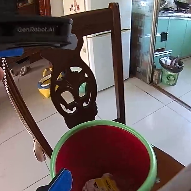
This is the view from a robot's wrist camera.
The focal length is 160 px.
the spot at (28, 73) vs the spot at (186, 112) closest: The spot at (186, 112).
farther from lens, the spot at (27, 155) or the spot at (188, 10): The spot at (188, 10).
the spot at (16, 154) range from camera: 1.23m.
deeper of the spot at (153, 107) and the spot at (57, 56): The spot at (153, 107).
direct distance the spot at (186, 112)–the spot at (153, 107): 0.33m.
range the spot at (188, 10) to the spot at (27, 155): 3.00m.
